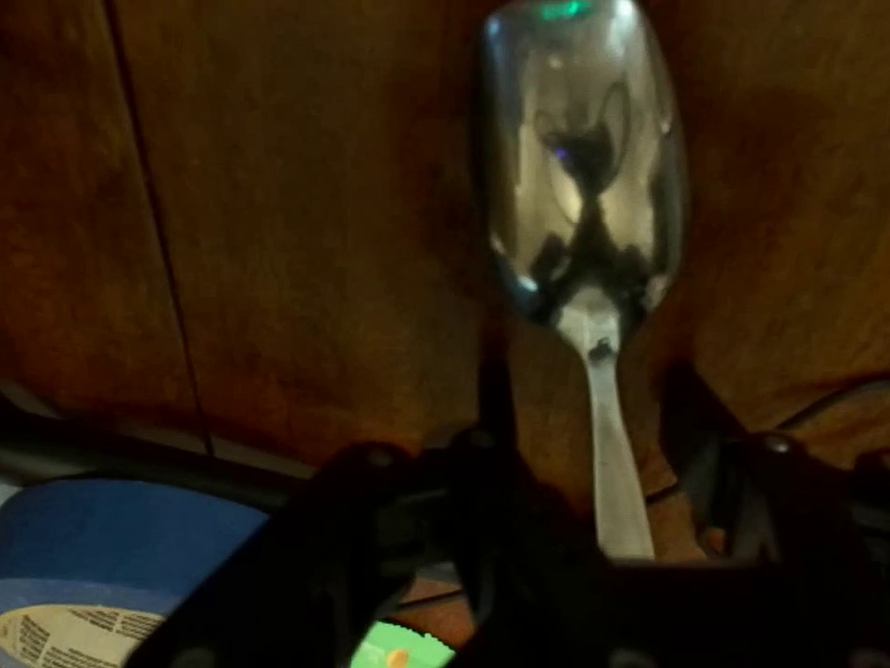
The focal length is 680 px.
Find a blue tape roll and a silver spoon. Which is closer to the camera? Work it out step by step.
Blue tape roll: at (106, 544), depth ≈ 16.0 cm
Silver spoon: at (579, 133), depth ≈ 11.6 cm
Comparison: 11.6 < 16.0
Closer to the camera: silver spoon
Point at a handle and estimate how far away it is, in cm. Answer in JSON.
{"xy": [621, 511], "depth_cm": 17.3}
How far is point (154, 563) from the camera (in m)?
0.159
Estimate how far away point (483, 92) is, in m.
0.120
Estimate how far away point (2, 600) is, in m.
0.165
